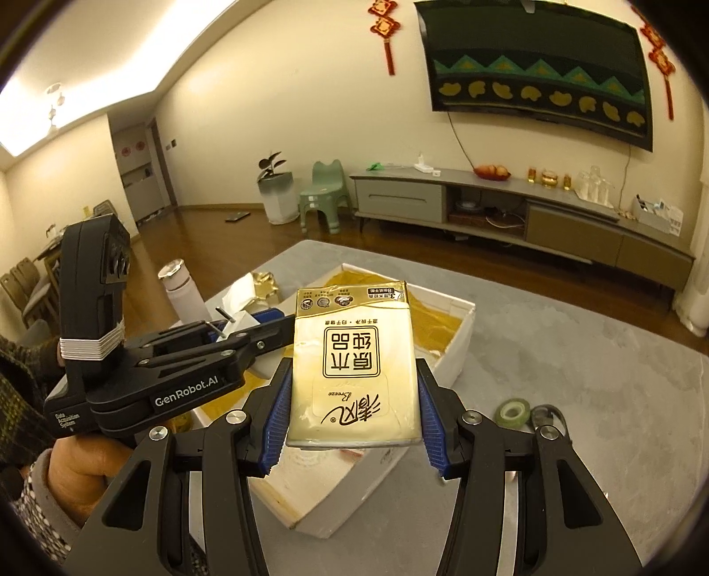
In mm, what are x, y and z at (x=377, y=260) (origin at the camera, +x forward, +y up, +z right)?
(681, 83, 66)

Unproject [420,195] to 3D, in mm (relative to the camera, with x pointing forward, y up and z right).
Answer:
(1496, 576, 406)

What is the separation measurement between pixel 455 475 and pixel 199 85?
417.6 cm

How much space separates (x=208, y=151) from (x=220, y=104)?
2.531ft

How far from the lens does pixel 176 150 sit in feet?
11.469

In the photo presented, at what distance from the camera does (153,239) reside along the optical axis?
10.329ft

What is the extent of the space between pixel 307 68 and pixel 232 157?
155.3cm

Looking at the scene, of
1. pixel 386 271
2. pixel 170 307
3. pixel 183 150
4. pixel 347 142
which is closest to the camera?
pixel 386 271

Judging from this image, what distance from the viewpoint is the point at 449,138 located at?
1.476 m

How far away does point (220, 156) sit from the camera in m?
2.894

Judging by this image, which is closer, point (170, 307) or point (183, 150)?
point (170, 307)

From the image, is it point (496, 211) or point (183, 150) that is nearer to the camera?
point (496, 211)

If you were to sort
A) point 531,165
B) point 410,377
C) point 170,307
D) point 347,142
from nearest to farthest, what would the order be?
point 410,377
point 531,165
point 170,307
point 347,142

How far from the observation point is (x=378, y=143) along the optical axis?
1777mm

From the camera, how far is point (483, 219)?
1392 mm

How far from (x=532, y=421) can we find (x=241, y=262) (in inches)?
78.35

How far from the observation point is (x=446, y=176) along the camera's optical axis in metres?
1.428

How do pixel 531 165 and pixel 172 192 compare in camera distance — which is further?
pixel 172 192

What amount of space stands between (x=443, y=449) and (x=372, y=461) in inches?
6.44

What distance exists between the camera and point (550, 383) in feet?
1.029

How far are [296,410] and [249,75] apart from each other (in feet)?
10.169

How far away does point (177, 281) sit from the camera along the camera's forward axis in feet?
1.433

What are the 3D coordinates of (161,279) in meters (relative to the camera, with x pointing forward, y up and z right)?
(0.427, 0.027, -0.358)
